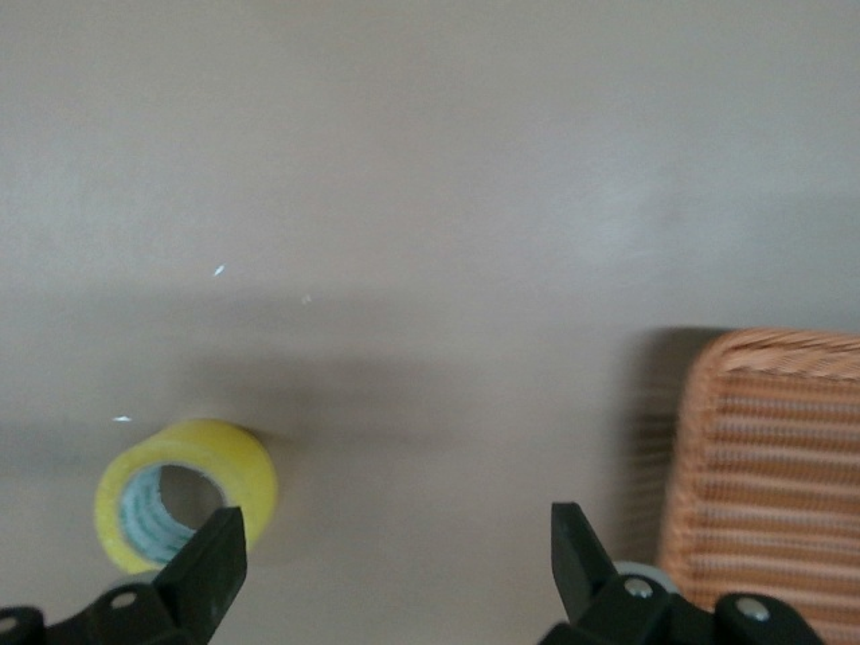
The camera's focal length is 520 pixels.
What's the sideways correction so the jaws line up with the tape located at (139, 531)?
7 in to the left

how far up or down should you move the gripper, in its own frame, to line up on the tape located at (139, 531)?
4 in down

Ignoring left-right and up-down, how far ahead of the fingers along the approach axis is the tape located at (139, 531)?
~7 in

